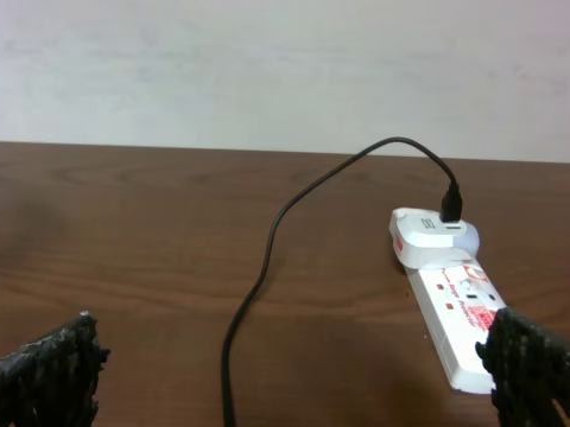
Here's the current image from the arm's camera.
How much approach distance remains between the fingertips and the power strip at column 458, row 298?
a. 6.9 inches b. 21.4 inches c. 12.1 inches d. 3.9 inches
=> a
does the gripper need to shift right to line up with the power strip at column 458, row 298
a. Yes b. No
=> a
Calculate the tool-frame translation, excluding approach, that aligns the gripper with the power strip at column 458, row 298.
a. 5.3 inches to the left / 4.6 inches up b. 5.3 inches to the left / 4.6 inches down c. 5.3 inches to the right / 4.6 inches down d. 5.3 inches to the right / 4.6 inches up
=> c
